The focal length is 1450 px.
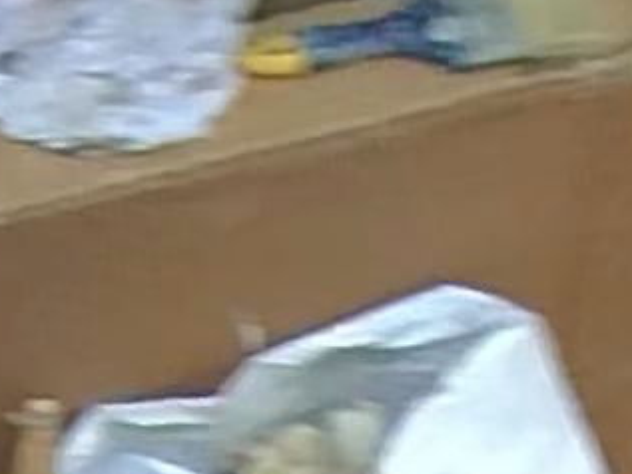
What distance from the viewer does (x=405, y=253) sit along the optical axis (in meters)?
0.94

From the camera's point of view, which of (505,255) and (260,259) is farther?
(505,255)

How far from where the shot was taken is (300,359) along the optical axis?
0.99 m

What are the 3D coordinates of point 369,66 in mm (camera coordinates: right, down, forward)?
(31, -99, 853)

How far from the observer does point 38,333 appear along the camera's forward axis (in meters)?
0.94

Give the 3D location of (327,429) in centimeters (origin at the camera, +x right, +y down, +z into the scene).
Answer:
(0.8, 12.9, 97.6)

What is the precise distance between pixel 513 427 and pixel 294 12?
0.29 m

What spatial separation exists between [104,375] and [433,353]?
0.22m

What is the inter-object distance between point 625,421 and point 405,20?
1.601 feet

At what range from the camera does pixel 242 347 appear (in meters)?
0.96

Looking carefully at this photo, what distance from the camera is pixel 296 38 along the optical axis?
84.4 cm

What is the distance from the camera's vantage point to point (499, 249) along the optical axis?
0.98 meters

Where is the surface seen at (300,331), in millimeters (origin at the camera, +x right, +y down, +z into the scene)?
(-11, 63, 969)

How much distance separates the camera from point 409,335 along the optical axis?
98.7 cm

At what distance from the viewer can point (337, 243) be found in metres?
0.90

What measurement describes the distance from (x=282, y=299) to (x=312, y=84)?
6.29 inches

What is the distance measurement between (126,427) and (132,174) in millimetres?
241

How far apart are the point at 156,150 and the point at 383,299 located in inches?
8.81

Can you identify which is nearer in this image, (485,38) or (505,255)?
(485,38)

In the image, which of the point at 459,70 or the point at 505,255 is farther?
the point at 505,255

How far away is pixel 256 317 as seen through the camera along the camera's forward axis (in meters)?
0.94
